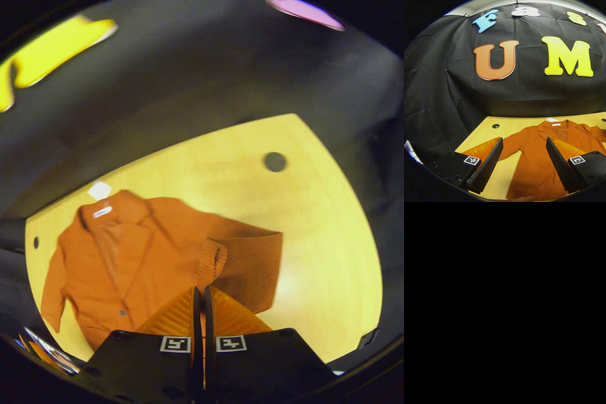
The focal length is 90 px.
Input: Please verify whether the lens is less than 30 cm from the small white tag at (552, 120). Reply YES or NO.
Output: NO
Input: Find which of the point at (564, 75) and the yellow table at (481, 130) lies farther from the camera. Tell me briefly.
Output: The yellow table at (481, 130) is the more distant one.
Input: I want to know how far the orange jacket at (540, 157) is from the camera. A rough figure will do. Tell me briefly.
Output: 29 cm or so.
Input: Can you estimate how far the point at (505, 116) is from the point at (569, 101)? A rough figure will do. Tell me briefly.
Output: 49 cm
